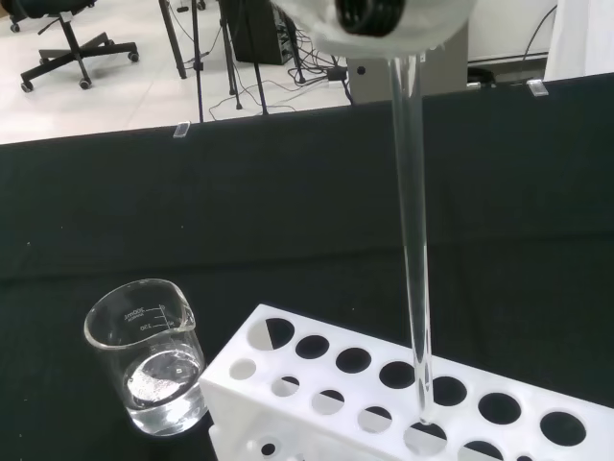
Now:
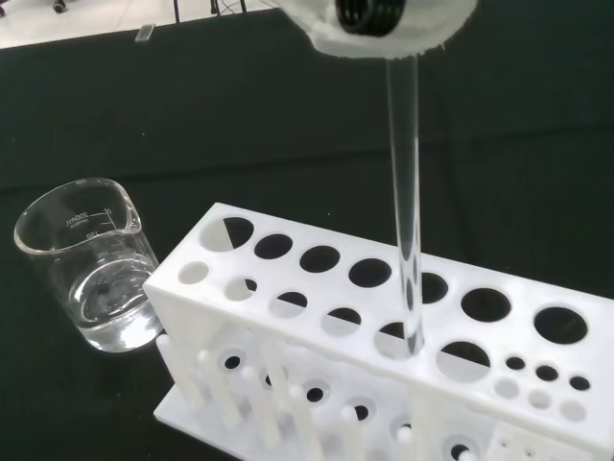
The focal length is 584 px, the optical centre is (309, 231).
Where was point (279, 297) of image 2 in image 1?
[319, 394]
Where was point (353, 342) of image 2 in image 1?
[386, 439]
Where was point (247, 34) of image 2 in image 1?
[275, 134]
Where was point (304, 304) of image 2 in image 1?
[342, 403]
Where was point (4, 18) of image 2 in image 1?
[32, 93]
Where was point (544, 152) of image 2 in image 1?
[547, 257]
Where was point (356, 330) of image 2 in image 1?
[388, 428]
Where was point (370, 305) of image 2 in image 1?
[400, 405]
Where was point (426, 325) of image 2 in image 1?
[448, 425]
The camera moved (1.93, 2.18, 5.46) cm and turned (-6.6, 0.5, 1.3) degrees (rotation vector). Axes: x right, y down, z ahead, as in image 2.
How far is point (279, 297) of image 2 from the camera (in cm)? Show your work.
In image 1: (319, 394)
Lens distortion: small
Without the rotation = (319, 394) rotated by (6.6, -0.5, -1.3) degrees = (317, 323)
Disparity in x = 317 − 279 = 38 px
Pixels from centre = 317 − 309 = 8 px
Depth = (focal length × move right − pixels from centre × move ahead) / disparity = (584 × 1.93 − 8 × 5.46) / 38 = (1127.12 − 43.68) / 38 = 1083.44 / 38 = 28.5 cm
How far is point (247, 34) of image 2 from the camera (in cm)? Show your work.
In image 1: (275, 134)
Lens distortion: small
Without the rotation = (275, 134) rotated by (6.6, -0.5, -1.3) degrees = (266, 64)
Disparity in y = 64 − 34 = 30 px
Pixels from centre = 64 − 231 = -167 px
Depth = (focal length × move down − pixels from centre × move ahead) / disparity = (584 × 2.18 − (-167) × 5.46) / 30 = (1273.12 − (-911.82)) / 30 = 2184.94 / 30 = 72.8 cm
